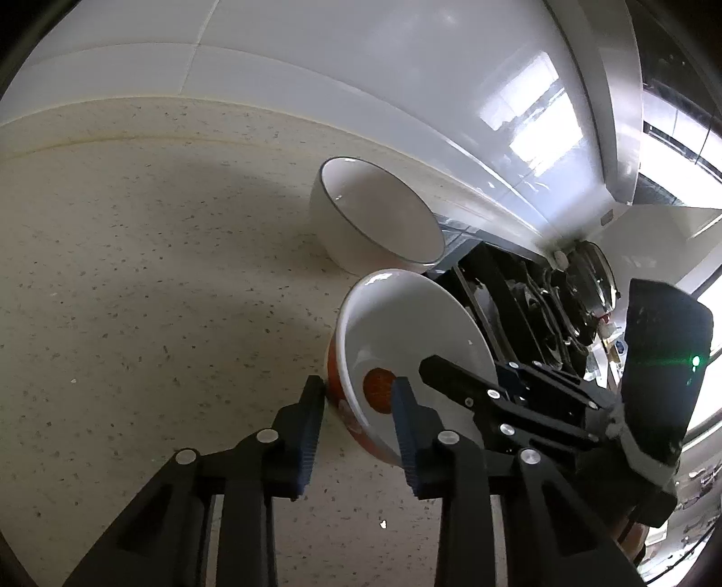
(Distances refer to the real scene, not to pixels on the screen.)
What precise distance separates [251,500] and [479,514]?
0.049 metres

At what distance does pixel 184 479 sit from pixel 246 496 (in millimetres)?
18

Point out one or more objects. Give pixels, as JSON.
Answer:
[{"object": "speckled counter", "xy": [136, 294]}, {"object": "stove", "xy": [519, 289]}, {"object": "orange-patterned bowl", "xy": [406, 325]}, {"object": "blue-rimmed white bowl", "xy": [375, 221]}]

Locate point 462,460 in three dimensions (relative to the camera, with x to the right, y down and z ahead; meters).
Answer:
(0.026, 0.038, 0.058)

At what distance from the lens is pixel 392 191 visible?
265 millimetres

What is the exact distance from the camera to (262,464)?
59 mm

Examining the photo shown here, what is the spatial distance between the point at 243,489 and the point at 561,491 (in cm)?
7.5

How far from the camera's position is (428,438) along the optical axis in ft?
0.237

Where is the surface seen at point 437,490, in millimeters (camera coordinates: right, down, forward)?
(20, 47, 58)

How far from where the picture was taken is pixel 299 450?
6.7 centimetres

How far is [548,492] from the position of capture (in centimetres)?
4.6

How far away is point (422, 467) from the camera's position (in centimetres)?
6.4

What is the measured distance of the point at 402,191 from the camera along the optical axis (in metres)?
0.264

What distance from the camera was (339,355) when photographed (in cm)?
10.1

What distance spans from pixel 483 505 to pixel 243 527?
0.164 ft
